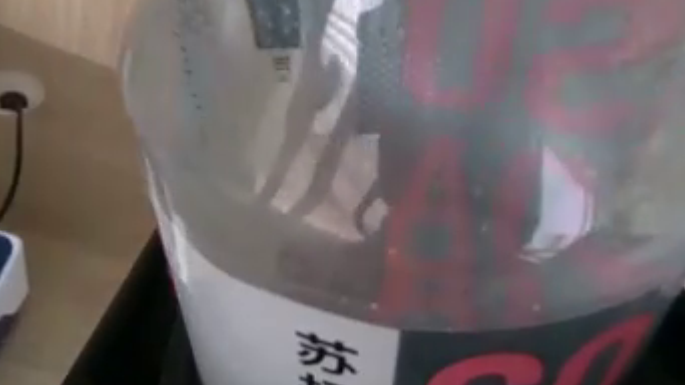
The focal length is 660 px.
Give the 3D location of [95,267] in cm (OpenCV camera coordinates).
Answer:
(-17.2, 5.2, 44.9)

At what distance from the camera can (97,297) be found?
437 millimetres

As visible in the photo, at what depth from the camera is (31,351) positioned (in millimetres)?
401

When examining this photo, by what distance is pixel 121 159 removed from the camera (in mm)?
515

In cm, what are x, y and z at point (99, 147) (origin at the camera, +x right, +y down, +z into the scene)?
(-19.2, -3.5, 51.6)

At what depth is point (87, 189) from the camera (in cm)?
48.6

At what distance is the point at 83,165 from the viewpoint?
1.640ft

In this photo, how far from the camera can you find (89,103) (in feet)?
1.772

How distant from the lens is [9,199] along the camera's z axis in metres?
0.459

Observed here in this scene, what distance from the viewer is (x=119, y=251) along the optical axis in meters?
0.463

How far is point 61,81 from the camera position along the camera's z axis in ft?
1.787

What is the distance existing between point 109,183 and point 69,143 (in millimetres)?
49

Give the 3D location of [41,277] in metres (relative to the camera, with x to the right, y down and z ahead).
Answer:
(-0.202, 0.057, 0.432)
